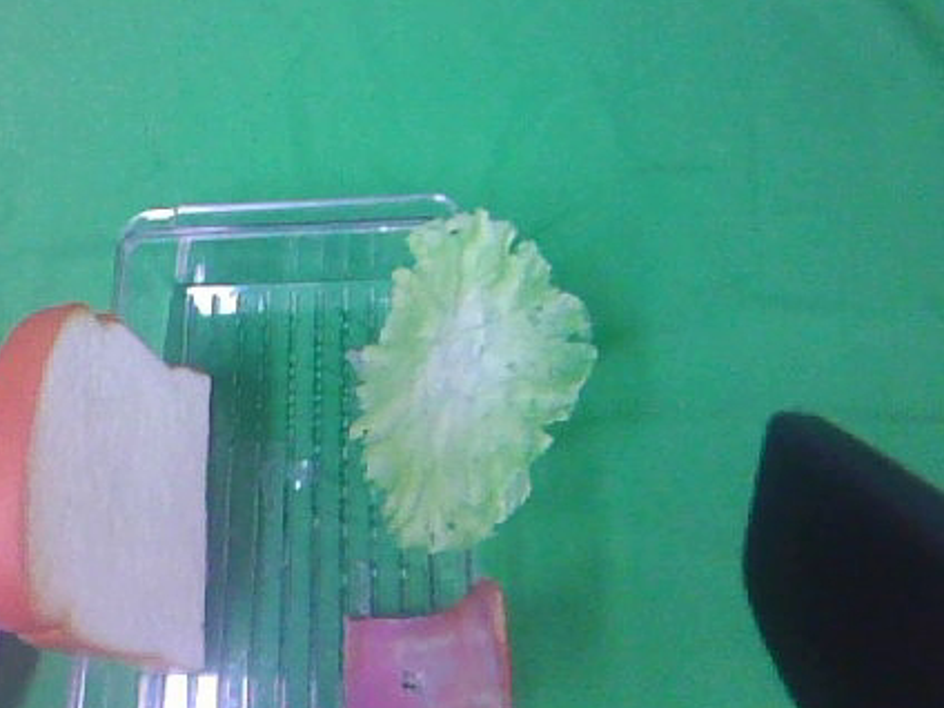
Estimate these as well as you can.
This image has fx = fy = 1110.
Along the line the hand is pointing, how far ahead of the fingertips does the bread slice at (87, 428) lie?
19.1 cm
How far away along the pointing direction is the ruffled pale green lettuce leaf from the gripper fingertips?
23.0 cm
